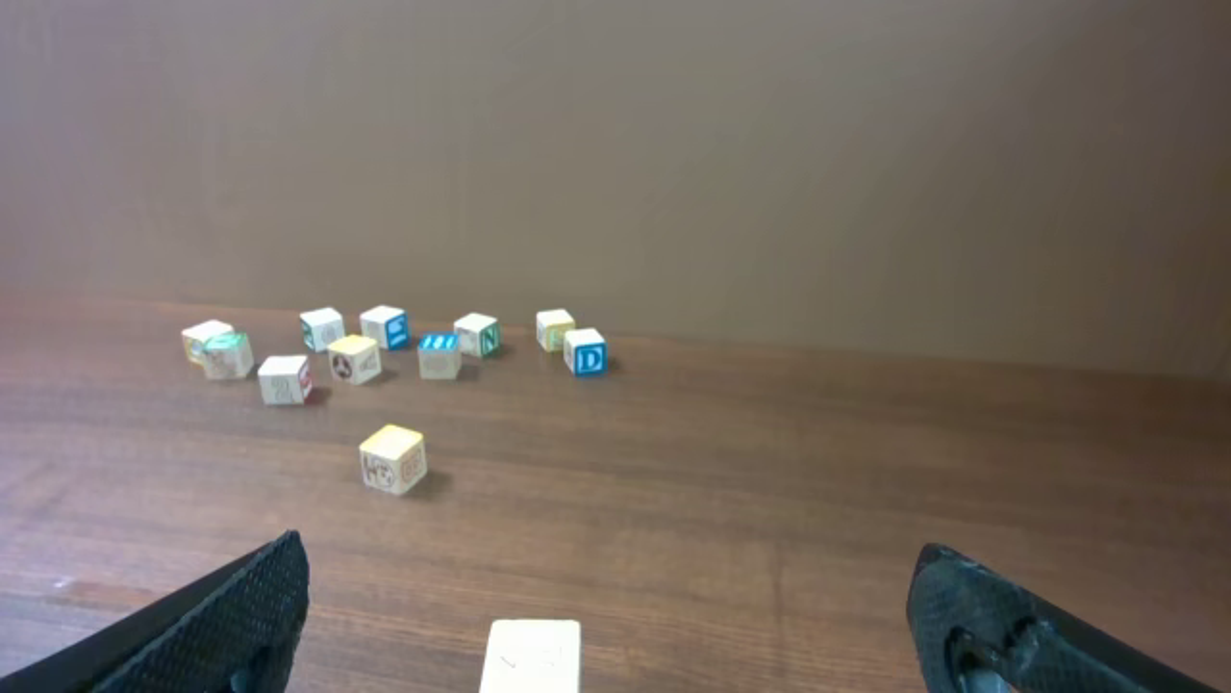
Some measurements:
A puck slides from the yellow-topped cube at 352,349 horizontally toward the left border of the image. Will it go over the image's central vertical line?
no

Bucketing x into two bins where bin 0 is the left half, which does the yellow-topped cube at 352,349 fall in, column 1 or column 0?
column 0

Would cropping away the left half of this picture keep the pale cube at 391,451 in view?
no

